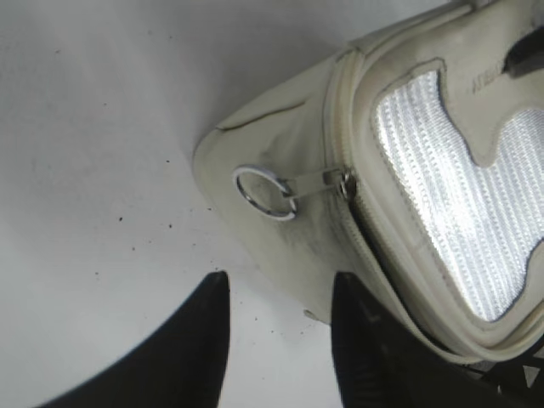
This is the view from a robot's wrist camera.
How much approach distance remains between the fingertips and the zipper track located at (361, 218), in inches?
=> 1.3
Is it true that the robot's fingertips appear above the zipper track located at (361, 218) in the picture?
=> no
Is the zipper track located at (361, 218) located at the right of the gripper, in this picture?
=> yes
